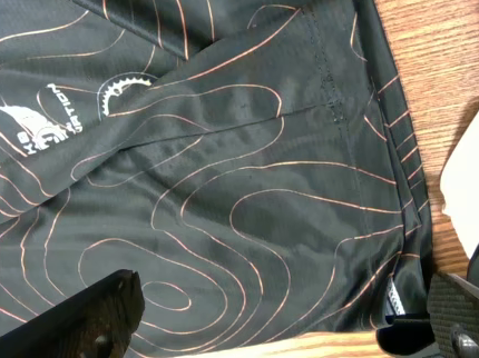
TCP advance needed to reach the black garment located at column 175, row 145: 9 cm
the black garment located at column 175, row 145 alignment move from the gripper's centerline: 5 cm left, 0 cm up
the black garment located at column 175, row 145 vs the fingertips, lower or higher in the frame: higher
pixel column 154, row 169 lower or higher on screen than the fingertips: higher
